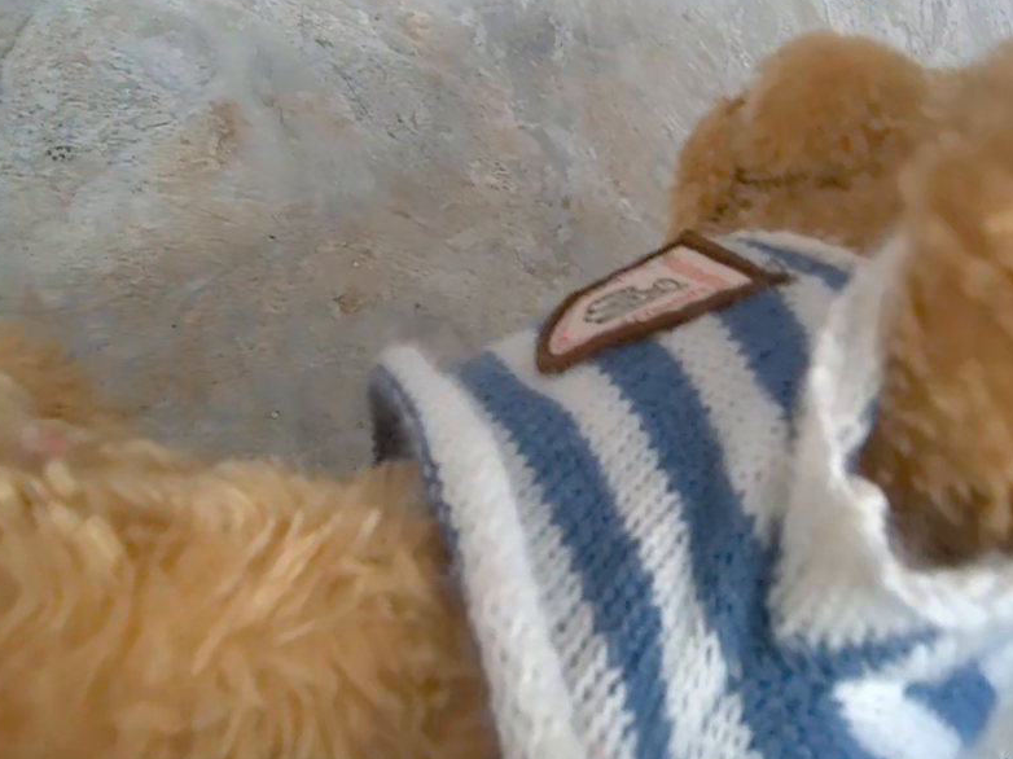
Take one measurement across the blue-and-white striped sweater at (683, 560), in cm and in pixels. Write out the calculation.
Real size: about 8.5 cm
Endpoints: (385, 358), (965, 751)
Size in the image = sqrt((965 - 385)^2 + (751 - 358)^2) = 701 px
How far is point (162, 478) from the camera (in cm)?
10.2
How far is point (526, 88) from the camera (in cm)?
33.0
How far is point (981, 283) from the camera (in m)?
0.081
